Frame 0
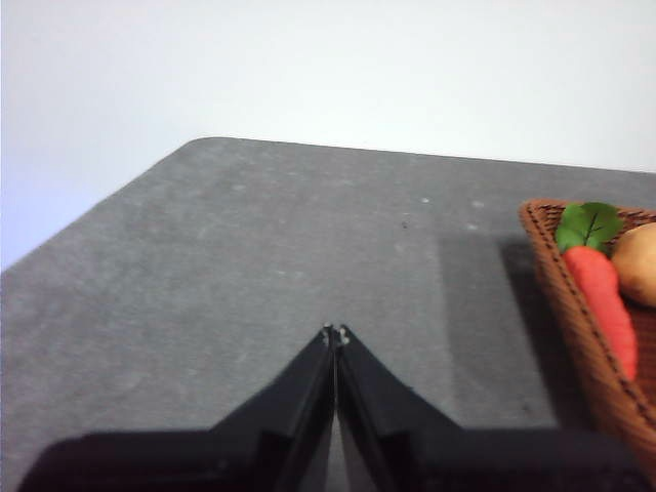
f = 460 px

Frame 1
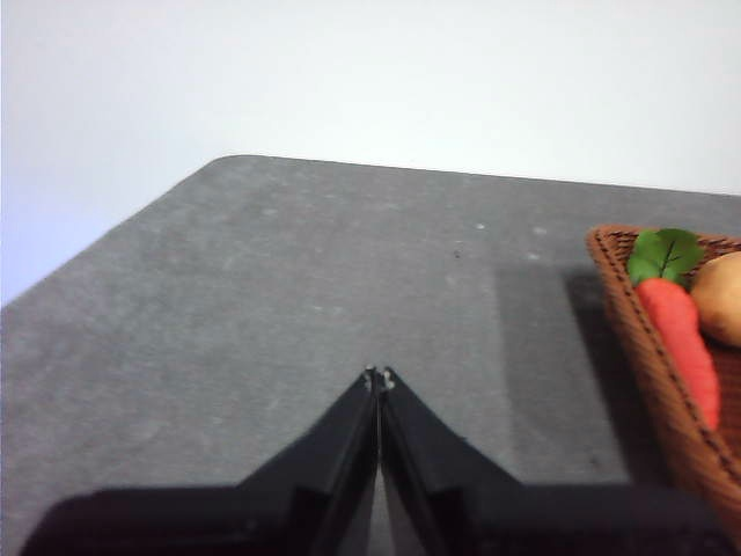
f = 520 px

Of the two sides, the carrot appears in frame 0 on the right.
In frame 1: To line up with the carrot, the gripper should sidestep right.
